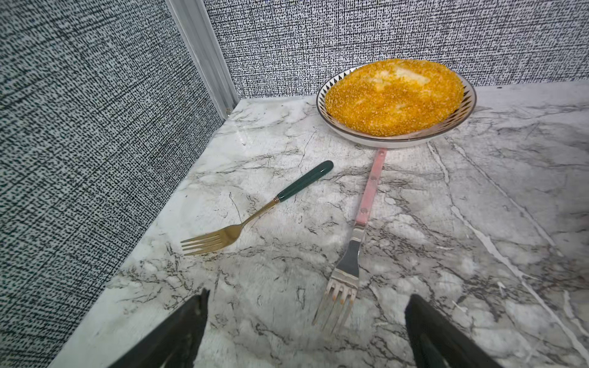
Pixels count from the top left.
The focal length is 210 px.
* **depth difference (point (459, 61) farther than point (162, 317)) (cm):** 16.5
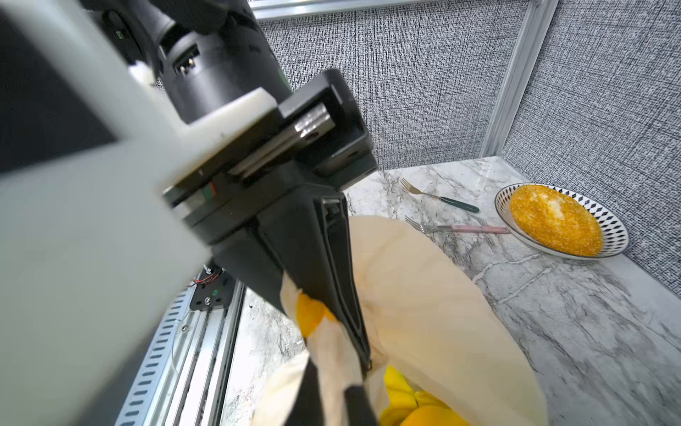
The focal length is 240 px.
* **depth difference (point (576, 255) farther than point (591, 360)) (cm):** 8.4
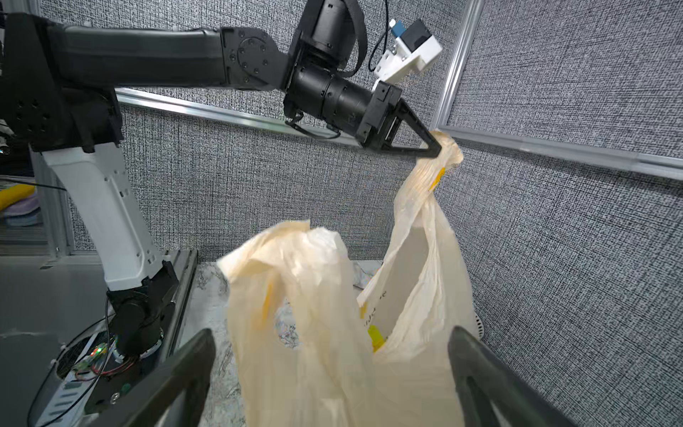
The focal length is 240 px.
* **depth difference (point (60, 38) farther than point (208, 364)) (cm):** 17.5
